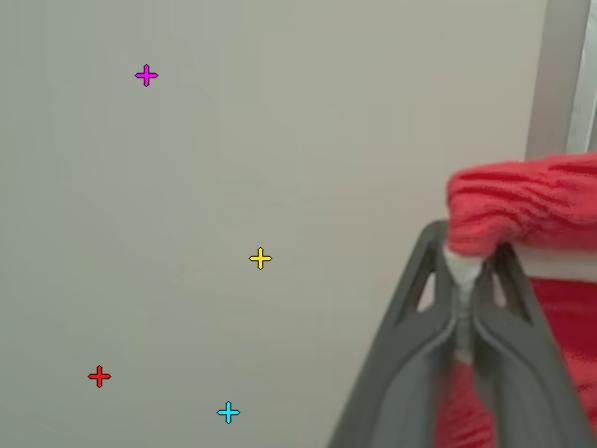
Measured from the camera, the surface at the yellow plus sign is 0.359 m away.
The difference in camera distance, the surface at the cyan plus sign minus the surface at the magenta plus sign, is 0.078 m.
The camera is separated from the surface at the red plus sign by 0.390 m.
